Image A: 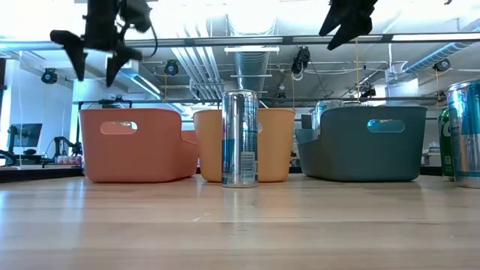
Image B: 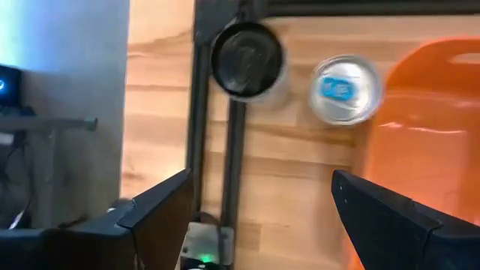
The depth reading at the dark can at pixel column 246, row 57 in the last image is 17 centimeters.
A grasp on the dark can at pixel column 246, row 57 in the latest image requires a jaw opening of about 5 centimeters.
